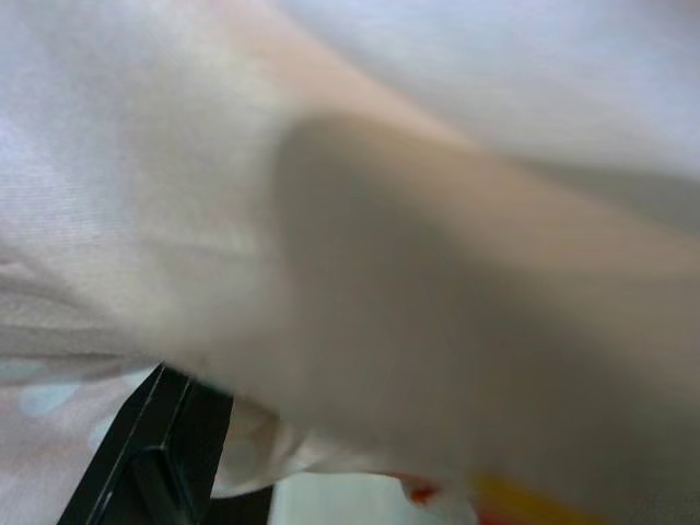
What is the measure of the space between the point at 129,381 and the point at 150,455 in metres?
0.027

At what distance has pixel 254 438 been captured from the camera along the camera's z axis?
0.102 metres

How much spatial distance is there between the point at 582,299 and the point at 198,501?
0.094m

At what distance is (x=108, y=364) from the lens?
0.096m

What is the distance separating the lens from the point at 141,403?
0.078 metres

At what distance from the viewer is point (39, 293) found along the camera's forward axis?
7.4cm

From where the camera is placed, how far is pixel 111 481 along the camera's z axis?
0.068 metres

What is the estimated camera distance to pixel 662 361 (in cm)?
10.2

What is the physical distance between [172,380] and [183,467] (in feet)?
0.051

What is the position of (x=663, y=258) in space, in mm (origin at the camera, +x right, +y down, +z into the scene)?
(78, -1, 111)

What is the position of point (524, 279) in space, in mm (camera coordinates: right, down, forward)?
(41, 4, 108)

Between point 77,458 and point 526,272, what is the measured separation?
0.375ft

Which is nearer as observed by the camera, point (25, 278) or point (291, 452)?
point (25, 278)

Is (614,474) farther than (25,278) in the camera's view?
Yes

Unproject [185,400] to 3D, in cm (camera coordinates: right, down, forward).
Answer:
(-3.0, 2.5, 8.0)

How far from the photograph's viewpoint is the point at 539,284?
10.8cm

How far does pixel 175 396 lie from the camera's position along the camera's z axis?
8.0cm

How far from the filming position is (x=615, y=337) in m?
0.105

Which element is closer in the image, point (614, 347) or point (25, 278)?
point (25, 278)

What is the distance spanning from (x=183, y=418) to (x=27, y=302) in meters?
0.033
